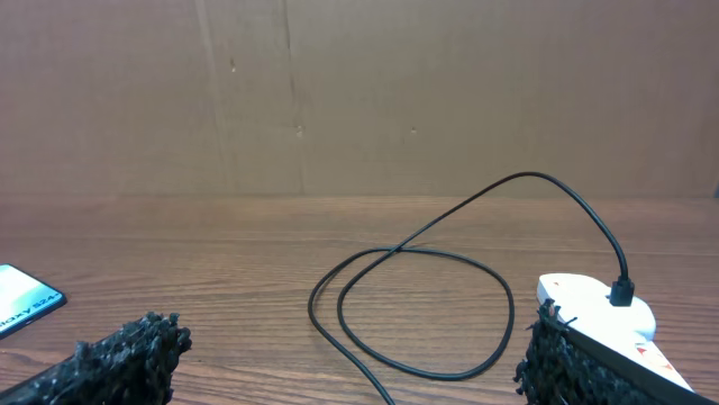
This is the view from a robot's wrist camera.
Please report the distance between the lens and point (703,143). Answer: 54.3 cm
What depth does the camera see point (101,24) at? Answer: 59.3 cm
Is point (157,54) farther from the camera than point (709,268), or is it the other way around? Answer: point (157,54)
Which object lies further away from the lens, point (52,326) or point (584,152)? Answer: point (584,152)
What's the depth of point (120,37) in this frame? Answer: 59.7 cm
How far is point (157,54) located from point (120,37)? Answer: 6.6 cm
